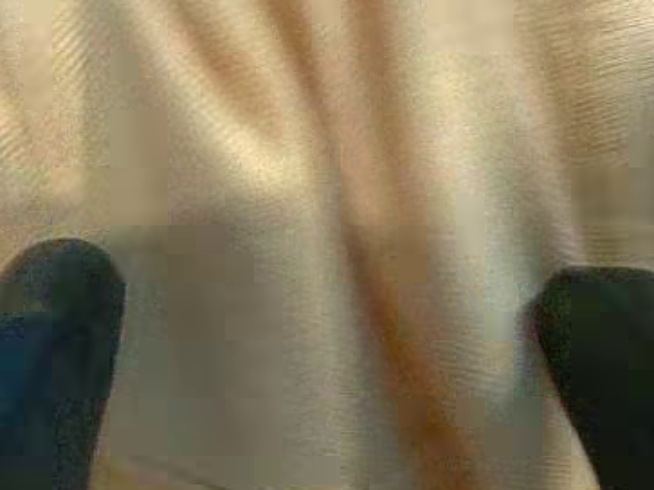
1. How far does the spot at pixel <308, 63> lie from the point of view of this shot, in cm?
9.8 cm.
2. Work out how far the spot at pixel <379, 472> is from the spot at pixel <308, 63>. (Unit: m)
0.058 m.
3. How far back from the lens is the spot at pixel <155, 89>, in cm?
10.1 cm.
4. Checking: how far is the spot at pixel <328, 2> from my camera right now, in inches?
3.8 in.
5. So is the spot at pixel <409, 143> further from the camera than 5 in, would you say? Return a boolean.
False
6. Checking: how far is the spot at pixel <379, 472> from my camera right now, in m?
0.104 m.
